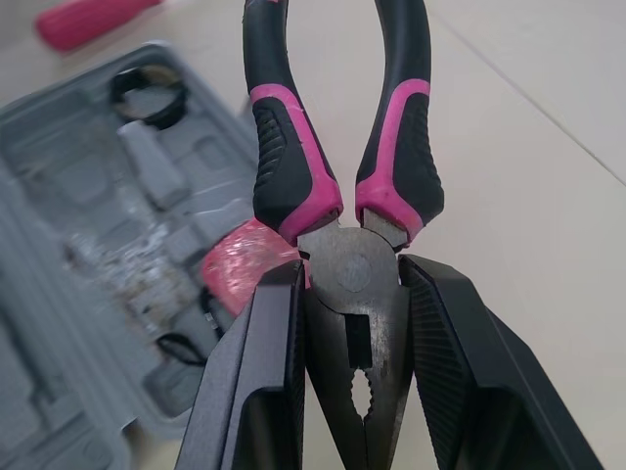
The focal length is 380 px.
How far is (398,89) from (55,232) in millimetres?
199

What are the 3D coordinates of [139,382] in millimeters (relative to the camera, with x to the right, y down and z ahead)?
(-76, 63, 165)

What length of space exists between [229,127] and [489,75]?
20.5 centimetres

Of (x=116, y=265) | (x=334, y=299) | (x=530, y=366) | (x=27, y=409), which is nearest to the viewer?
(x=530, y=366)

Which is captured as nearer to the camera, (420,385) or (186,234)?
(420,385)

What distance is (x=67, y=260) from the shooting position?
0.637 ft

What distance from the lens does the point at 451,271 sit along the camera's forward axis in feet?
0.26

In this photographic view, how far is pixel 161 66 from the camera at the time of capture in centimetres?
24.3

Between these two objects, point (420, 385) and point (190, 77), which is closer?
point (420, 385)

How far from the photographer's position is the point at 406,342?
81 mm

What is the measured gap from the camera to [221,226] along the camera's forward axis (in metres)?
0.21

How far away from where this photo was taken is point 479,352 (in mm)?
61

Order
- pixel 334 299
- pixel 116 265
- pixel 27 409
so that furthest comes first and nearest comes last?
pixel 116 265, pixel 27 409, pixel 334 299

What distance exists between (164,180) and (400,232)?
6.48 inches

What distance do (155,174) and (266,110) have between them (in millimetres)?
142

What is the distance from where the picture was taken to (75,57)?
272mm

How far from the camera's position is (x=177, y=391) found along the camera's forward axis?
0.17m

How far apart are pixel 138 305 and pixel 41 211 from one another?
0.08 metres

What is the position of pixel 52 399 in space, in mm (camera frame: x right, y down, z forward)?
(-114, 70, 164)

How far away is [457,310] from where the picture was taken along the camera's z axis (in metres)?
0.07

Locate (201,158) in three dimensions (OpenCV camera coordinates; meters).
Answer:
(-0.068, -0.047, 0.232)

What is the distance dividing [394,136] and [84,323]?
0.16 metres

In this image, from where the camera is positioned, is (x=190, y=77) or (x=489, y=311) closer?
(x=489, y=311)
